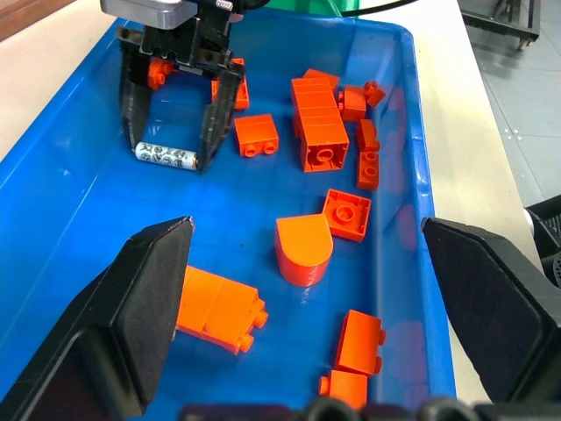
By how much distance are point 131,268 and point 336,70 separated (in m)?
0.287

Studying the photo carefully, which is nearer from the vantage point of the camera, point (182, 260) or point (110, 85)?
point (182, 260)

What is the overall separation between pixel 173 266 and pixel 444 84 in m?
0.346

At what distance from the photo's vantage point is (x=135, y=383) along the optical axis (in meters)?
0.065

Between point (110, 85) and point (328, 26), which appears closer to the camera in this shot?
point (110, 85)

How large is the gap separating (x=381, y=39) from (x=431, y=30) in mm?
166

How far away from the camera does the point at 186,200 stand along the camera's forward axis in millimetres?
237

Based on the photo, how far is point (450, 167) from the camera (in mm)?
276

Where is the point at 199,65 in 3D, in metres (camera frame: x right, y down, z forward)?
(-0.051, -0.094, 0.219)

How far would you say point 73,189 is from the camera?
0.728ft

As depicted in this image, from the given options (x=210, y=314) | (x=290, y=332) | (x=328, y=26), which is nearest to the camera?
(x=210, y=314)

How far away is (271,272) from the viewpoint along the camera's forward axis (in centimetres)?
21.2

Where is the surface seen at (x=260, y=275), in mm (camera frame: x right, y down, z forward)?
(-12, 38, 210)

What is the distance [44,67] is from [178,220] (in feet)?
1.041

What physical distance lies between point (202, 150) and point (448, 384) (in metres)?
0.194

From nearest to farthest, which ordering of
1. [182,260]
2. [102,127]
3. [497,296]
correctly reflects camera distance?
[497,296], [182,260], [102,127]

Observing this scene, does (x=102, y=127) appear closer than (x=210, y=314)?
No

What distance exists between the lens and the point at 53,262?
207 millimetres

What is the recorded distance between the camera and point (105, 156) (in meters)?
0.250

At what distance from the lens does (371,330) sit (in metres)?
0.182

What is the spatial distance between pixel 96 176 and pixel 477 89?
13.89 inches

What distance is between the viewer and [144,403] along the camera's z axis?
0.223 ft

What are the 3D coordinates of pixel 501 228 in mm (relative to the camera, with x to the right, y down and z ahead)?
(160, 12, 248)
